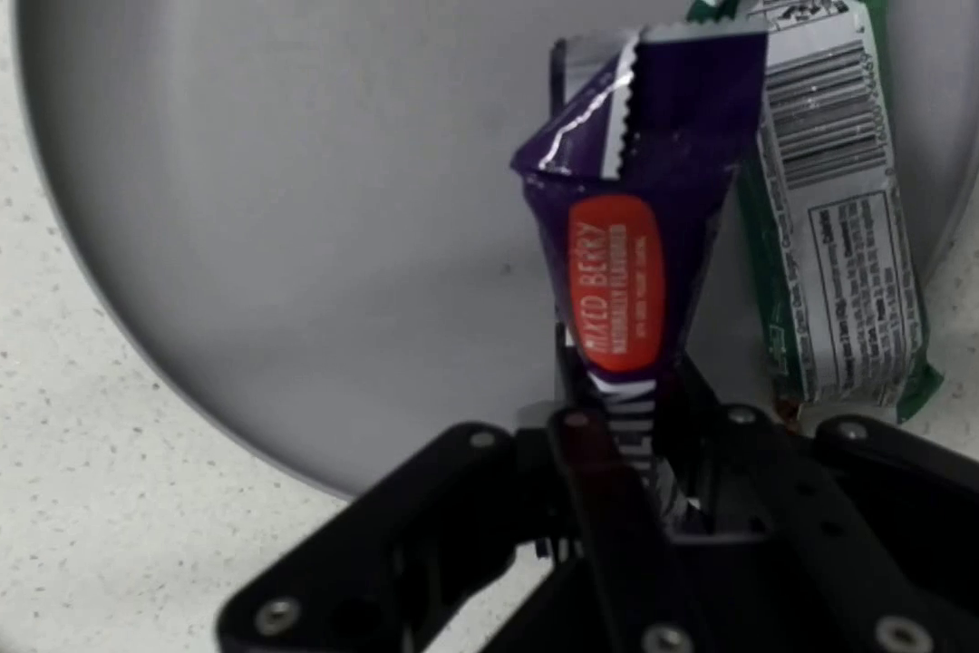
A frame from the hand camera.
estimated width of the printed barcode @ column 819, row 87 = 2.6 centimetres
